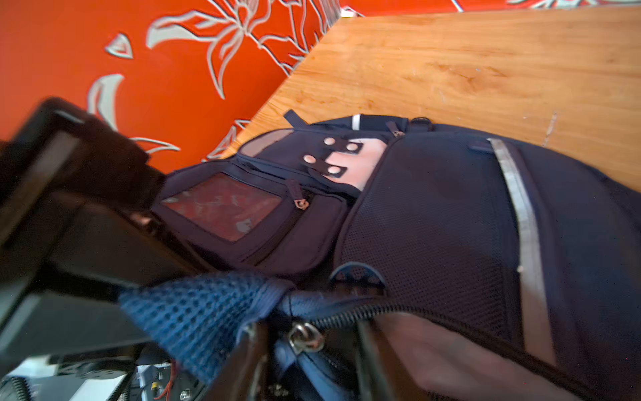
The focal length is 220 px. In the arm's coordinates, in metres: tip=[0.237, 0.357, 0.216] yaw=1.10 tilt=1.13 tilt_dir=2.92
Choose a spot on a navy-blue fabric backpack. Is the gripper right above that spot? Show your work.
Navy-blue fabric backpack: pixel (448, 236)
Spot straight below the gripper: (310, 321)
Gap right in the image ≈ 0.069 m
Gap up in the image ≈ 0.053 m
Image right, in the arm's axes = (cos(yaw), sin(yaw)) = (cos(1.10), sin(1.10)) = (0.454, 0.891)
Image up, in the arm's axes = (-sin(yaw), cos(yaw)) = (-0.891, 0.454)
Move = gap right × image right + gap up × image up = 0.069 × (0.454, 0.891) + 0.053 × (-0.891, 0.454) = (-0.016, 0.086) m
Goal = tip + move = (0.237, 0.357) + (-0.016, 0.086) = (0.221, 0.443) m
Distance to move = √((-0.016)² + 0.086²) = 0.087 m
Lined up (within 0.02 m)? 0.087 ≥ 0.02, so no
